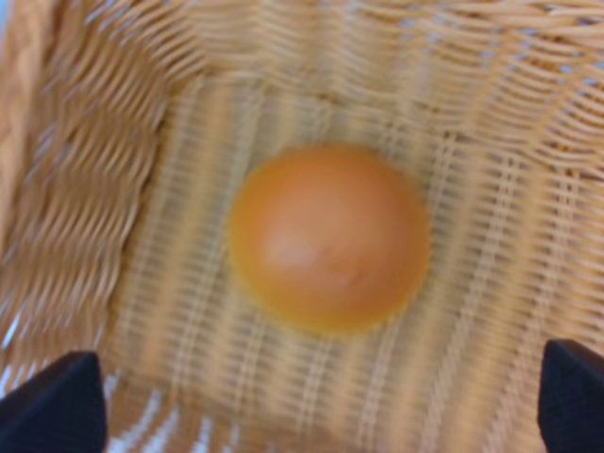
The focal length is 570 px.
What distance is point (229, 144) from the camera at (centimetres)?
That's 23.3 centimetres.
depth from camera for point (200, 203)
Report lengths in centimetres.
The camera is 23.3 centimetres from point (200, 203).
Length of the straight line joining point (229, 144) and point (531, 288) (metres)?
I get 0.134 metres.
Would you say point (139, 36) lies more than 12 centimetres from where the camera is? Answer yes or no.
Yes
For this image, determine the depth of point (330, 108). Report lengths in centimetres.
That's 23.3 centimetres.
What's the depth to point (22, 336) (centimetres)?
18.3 centimetres.
